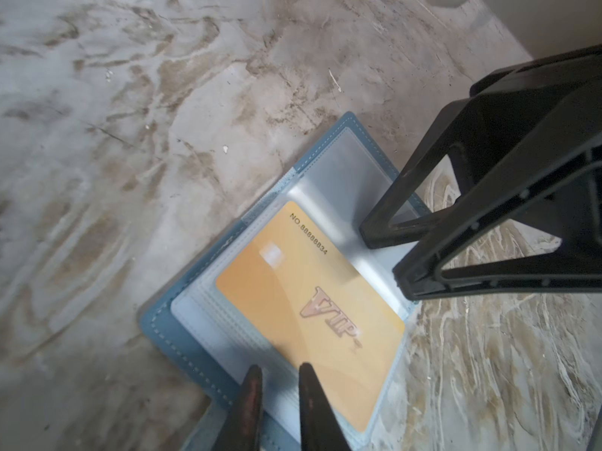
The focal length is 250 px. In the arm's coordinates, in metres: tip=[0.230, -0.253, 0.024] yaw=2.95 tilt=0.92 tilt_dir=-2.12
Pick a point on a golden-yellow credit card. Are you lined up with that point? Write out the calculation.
Golden-yellow credit card: pixel (314, 304)
Where the gripper would land if it went straight down: (271, 382)
Offset right in the picture ≈ 0.020 m
Offset up in the picture ≈ 0.028 m
Picture right, in the arm's axes = (cos(yaw), sin(yaw)) = (cos(2.95), sin(2.95)) = (-0.982, 0.190)
Picture up, in the arm's axes = (-sin(yaw), cos(yaw)) = (-0.190, -0.982)
Move = offset right × picture right + offset up × picture up = 0.020 × (-0.982, 0.190) + 0.028 × (-0.190, -0.982) = (-0.025, -0.024) m
Goal = tip + move = (0.230, -0.253) + (-0.025, -0.024) = (0.205, -0.277) m
Distance to move = √((-0.025)² + (-0.024)²) = 0.035 m
Lined up (within 0.02 m)? 0.035 ≥ 0.02, so no
